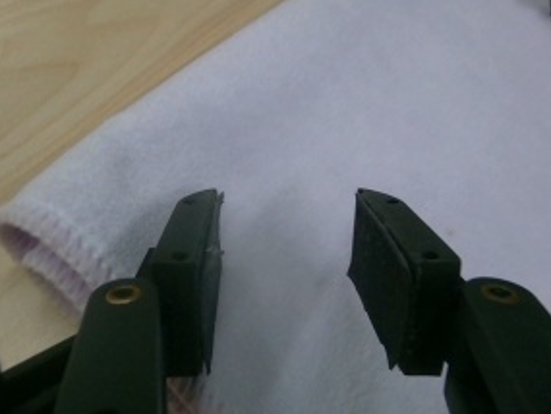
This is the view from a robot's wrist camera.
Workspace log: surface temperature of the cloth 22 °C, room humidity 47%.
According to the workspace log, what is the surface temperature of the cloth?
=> The cloth's surface temperature is 22 °C.
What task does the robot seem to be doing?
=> It seems to be getting ready to grasp or handle the fabric beneath it.
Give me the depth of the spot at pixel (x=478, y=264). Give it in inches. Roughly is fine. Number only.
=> 6
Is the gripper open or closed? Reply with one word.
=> Open
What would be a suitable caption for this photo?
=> Two dark jaws hover above a pale cloth spread on a wood-grain surface.
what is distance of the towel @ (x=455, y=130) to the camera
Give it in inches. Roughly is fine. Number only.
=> 7
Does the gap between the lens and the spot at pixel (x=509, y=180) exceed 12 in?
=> No
